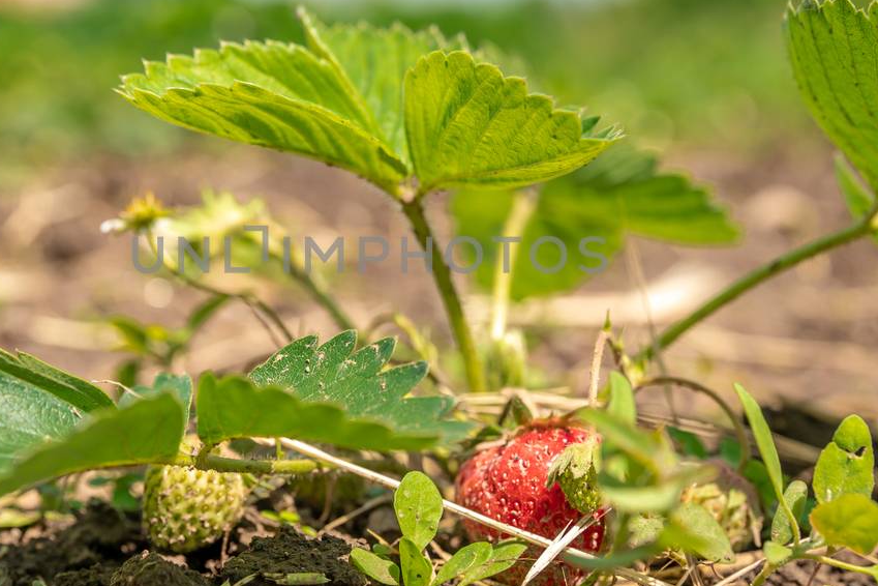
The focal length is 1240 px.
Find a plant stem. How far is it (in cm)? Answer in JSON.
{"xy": [754, 281], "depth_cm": 23.6}
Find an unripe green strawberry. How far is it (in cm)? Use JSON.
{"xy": [189, 504], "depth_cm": 20.7}
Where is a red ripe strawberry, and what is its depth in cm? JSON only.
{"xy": [527, 500], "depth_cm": 20.5}
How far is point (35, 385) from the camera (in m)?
0.184
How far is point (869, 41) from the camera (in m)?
0.209
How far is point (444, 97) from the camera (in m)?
0.201
